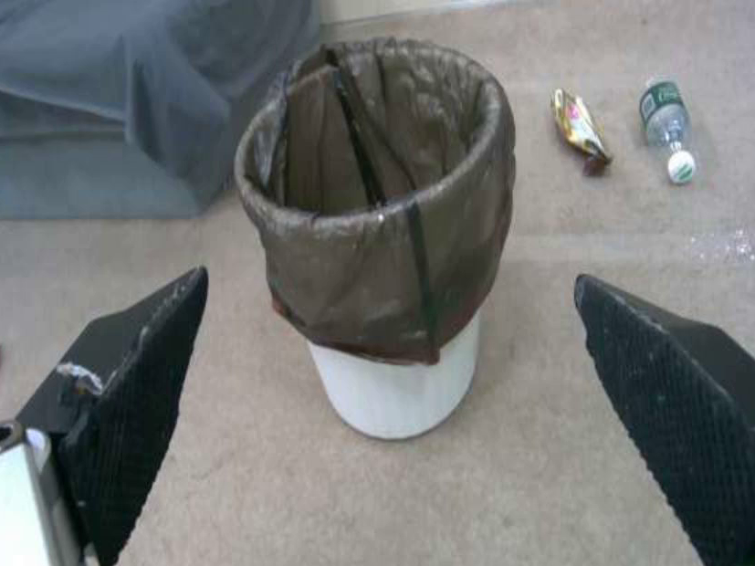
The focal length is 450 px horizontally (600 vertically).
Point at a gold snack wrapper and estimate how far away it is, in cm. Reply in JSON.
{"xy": [574, 119], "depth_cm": 79.9}
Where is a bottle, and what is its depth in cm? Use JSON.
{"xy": [662, 112], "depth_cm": 69.7}
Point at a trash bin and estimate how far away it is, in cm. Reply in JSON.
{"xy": [376, 155], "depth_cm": 56.5}
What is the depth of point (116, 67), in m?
0.725
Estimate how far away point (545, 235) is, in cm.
66.2
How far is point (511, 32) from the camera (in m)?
1.117
